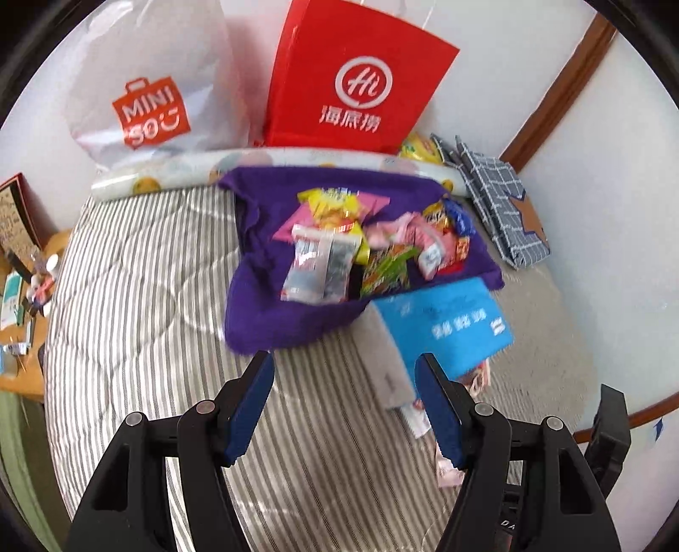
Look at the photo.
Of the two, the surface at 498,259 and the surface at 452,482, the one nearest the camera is the surface at 452,482.
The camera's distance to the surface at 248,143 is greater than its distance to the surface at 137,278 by 12.4 centimeters.
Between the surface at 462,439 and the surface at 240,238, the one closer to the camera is the surface at 462,439.
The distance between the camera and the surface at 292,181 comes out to 31.8 centimeters.
